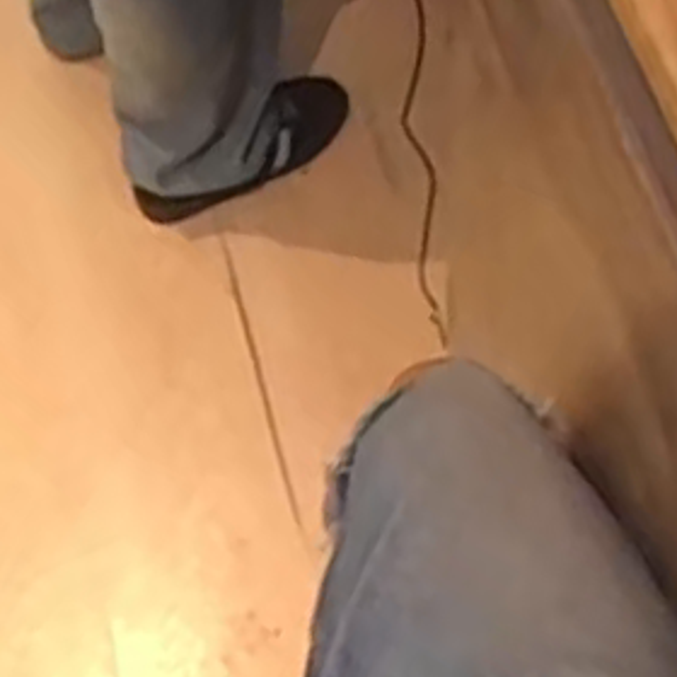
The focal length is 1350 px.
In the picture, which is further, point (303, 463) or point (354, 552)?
point (303, 463)

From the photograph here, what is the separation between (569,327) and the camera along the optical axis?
63.9cm

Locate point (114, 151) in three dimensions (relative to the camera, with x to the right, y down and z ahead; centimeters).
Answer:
(-24.7, -20.7, 149.6)

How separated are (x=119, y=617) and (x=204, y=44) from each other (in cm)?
53.8

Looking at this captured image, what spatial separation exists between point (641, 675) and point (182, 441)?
0.909 m

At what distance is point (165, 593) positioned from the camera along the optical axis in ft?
4.160

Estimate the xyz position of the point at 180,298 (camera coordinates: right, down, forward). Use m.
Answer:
(-0.166, -0.042, 1.427)

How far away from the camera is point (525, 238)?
2.262ft

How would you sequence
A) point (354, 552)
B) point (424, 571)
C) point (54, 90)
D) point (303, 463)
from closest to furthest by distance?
point (424, 571), point (354, 552), point (303, 463), point (54, 90)

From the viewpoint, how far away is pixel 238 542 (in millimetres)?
1304

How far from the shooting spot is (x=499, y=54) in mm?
650

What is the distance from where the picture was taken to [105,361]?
4.624 feet

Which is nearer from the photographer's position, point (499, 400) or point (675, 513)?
point (675, 513)

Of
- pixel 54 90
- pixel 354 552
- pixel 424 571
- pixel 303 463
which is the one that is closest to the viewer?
pixel 424 571

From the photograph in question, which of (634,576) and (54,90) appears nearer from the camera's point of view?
(634,576)

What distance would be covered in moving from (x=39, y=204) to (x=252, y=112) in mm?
268

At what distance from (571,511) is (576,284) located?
0.338 feet

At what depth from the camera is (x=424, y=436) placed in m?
0.620

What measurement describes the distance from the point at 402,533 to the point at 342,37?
3.614ft

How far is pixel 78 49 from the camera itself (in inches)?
59.92

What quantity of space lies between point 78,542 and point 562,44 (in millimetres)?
893

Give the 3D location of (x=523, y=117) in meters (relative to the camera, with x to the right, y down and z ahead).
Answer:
(0.088, -0.106, 0.635)

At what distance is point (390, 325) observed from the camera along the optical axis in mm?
1338
